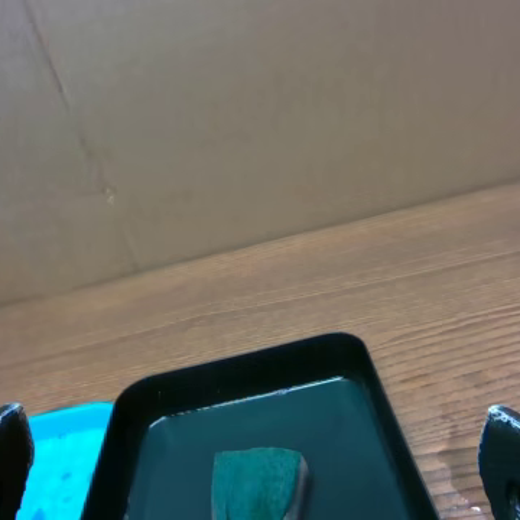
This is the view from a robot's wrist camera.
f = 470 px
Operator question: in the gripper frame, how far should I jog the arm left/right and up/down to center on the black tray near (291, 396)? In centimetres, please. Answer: right by 2.7 cm, down by 17.2 cm
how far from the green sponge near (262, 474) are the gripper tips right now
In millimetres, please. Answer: about 192 mm
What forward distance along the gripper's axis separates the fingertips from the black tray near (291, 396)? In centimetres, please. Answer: about 20.8 cm
